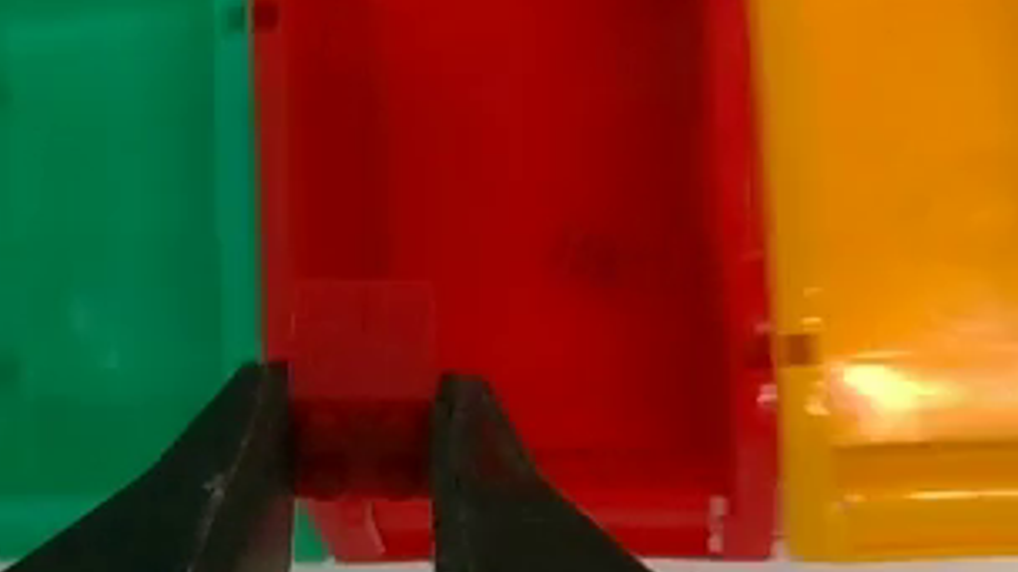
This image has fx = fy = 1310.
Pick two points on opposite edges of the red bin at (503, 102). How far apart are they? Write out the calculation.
Real span ≈ 11.8 cm
Edges: (264, 222), (759, 191)
Apparent span = √((759 - 264)² + (222 - 191)²) = 496 px
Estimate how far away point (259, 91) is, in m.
0.322
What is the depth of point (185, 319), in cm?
40.3
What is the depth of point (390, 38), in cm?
38.6
